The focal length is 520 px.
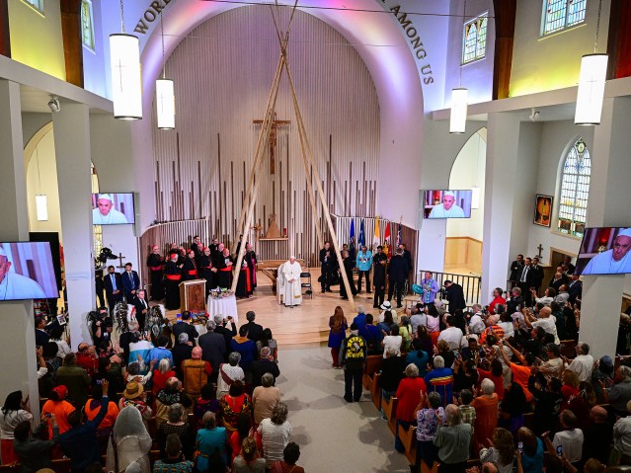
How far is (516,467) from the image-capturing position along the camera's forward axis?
4343mm

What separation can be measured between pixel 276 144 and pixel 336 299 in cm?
532

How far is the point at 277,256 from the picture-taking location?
15.9 metres

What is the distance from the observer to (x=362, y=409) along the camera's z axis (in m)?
7.59

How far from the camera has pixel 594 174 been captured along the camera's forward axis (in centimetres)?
757

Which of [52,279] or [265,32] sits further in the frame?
[265,32]

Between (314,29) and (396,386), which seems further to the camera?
(314,29)

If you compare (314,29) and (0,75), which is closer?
(0,75)

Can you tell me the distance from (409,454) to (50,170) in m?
13.7

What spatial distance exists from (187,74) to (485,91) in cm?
792

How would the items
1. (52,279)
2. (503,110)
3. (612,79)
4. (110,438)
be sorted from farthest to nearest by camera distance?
1. (503,110)
2. (612,79)
3. (52,279)
4. (110,438)

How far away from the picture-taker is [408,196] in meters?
13.2

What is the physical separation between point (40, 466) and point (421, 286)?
339 inches

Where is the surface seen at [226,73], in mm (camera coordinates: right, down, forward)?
(-2502, -4586, 14609)

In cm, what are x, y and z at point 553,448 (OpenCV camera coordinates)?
(214, 191, 468)

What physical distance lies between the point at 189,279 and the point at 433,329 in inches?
229

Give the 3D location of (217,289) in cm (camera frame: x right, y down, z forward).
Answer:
(-201, 110, 1065)

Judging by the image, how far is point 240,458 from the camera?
419 cm

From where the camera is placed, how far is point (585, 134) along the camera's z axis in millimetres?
12065

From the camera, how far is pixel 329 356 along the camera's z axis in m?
9.49

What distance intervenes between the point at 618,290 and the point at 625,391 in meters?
2.72

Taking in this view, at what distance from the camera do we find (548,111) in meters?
9.65

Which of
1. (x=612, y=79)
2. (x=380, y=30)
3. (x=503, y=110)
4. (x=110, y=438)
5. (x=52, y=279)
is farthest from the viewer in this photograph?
(x=380, y=30)
